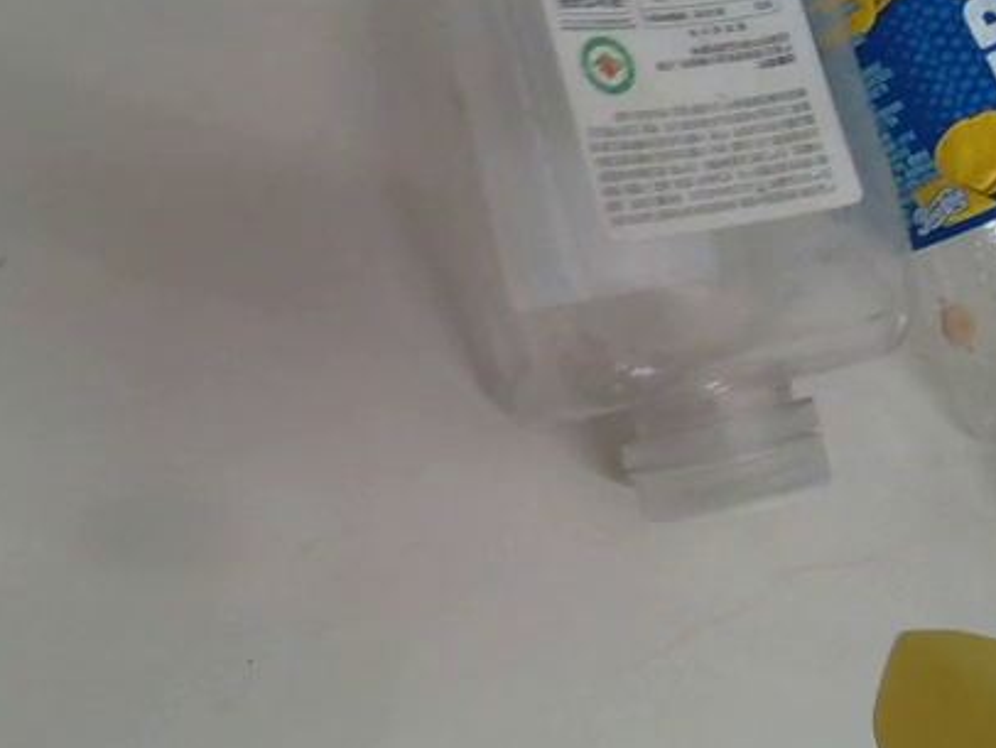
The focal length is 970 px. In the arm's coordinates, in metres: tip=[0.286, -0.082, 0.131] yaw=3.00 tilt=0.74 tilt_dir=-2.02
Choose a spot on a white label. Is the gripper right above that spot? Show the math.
White label: pixel (700, 99)
Spot straight below the gripper: (254, 623)
Error right in the picture: about 0.082 m
Error up in the picture: about 0.103 m
Picture right, in the arm's axes = (cos(yaw), sin(yaw)) = (cos(3.00), sin(3.00)) = (-0.990, 0.141)
Picture up, in the arm's axes = (-sin(yaw), cos(yaw)) = (-0.141, -0.990)
Move = error right * picture right + error up * picture up = 0.082 * (-0.990, 0.141) + 0.103 * (-0.141, -0.990) = (-0.096, -0.090) m
Goal = tip + move = (0.286, -0.082) + (-0.096, -0.090) = (0.190, -0.172) m
Distance to move = sqrt((-0.096)^2 + (-0.090)^2) = 0.132 m
Lined up (within 0.02 m)? 0.132 >= 0.02, so no
